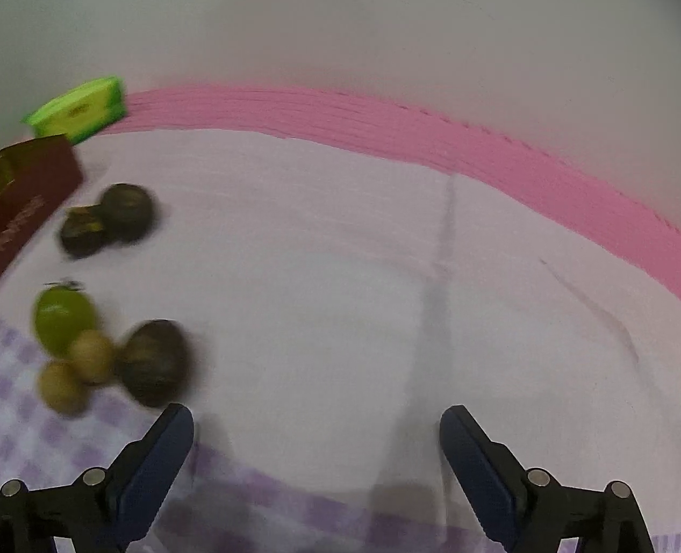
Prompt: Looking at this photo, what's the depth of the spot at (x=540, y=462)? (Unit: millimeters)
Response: 114

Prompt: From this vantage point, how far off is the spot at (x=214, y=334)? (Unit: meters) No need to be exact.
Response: 0.14

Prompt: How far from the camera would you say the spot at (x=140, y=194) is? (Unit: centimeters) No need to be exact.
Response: 18

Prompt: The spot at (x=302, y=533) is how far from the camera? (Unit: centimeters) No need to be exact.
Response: 9

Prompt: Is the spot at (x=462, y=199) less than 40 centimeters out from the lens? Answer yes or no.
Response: Yes.

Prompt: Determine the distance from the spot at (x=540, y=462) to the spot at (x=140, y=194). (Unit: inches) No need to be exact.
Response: 11

